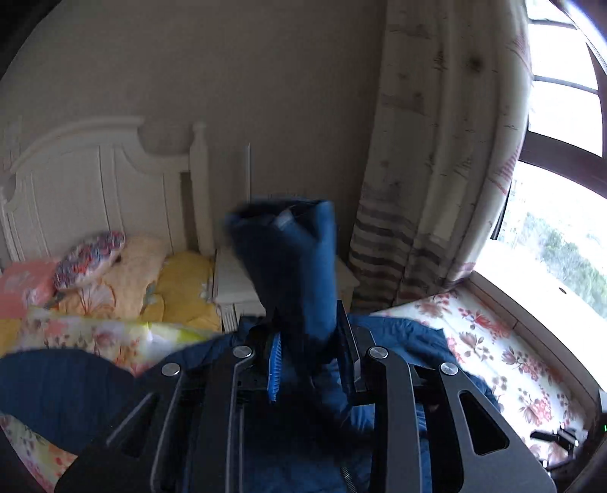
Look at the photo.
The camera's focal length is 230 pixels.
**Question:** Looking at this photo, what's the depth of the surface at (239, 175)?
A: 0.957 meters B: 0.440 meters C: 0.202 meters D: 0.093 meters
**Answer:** A

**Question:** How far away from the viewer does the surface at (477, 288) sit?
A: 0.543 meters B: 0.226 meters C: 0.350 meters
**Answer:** A

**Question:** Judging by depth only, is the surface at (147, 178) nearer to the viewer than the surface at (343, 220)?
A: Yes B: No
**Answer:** A

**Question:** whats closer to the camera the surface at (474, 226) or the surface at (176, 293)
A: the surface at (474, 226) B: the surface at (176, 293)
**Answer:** A

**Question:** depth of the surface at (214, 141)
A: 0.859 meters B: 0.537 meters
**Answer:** A

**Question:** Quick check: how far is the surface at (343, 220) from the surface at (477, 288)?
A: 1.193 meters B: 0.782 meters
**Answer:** B

